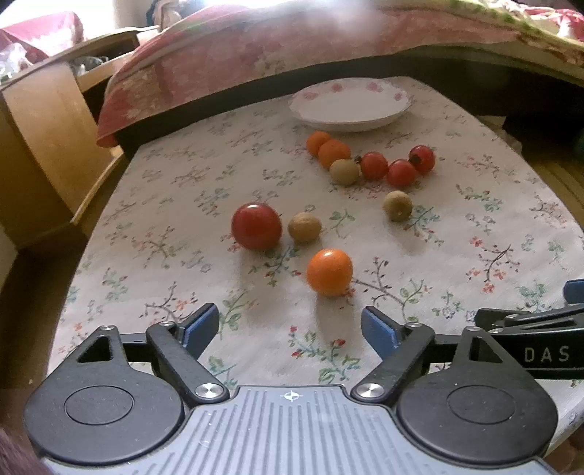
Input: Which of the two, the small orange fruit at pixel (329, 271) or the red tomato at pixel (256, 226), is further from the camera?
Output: The red tomato is further away.
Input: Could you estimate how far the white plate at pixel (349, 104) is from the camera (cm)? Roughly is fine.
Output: That's 38 cm.
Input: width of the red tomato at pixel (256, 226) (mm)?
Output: Best guess: 41 mm.
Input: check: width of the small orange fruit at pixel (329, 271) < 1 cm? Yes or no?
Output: no
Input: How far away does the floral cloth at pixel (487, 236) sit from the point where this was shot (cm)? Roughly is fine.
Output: Estimated at 20 cm.
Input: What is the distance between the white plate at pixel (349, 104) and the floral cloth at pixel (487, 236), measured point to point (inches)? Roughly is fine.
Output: It comes to 12 in.
